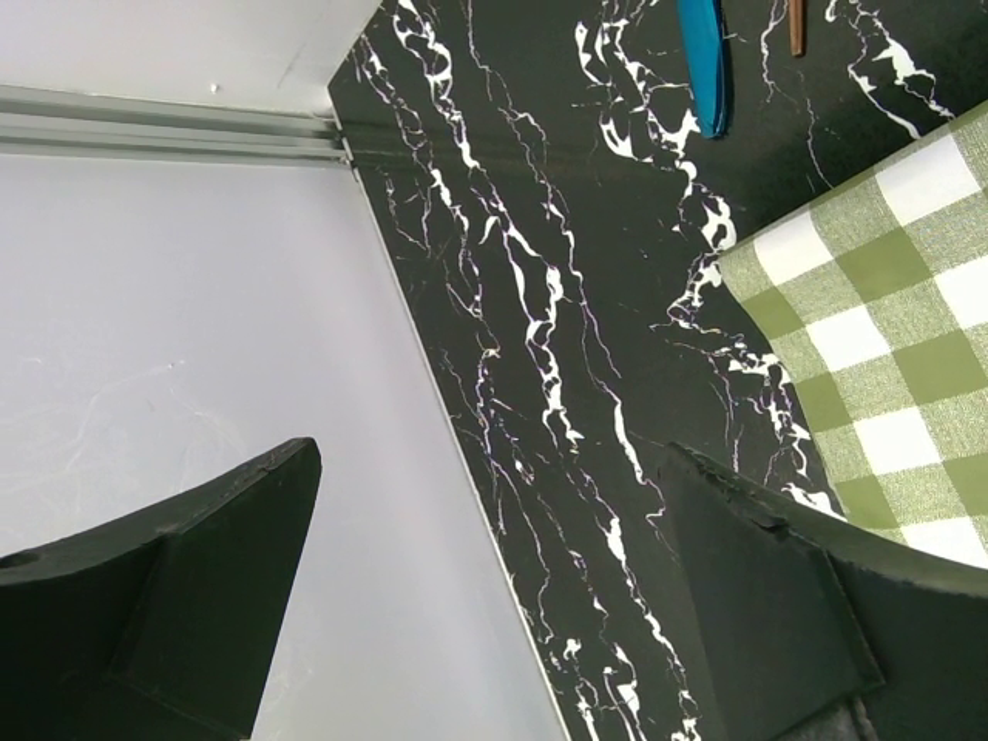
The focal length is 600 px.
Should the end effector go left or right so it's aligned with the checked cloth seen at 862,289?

right

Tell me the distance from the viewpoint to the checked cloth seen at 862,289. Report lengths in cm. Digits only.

24.2

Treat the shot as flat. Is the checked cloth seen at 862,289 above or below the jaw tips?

above

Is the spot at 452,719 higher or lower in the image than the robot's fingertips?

lower

